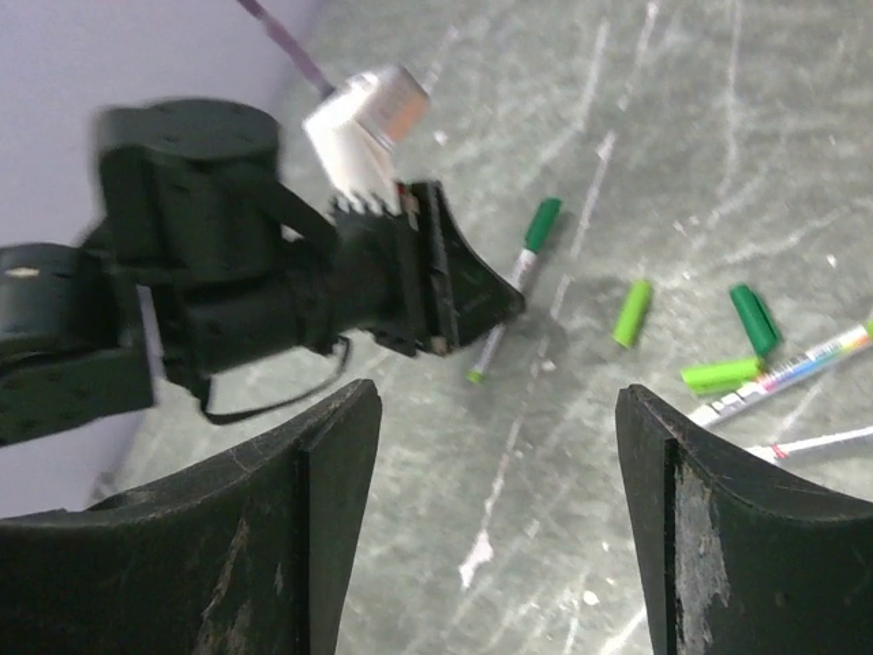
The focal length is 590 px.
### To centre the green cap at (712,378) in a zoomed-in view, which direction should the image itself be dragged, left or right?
left

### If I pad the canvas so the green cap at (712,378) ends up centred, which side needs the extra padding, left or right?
right

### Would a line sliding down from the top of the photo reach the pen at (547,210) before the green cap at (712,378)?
yes

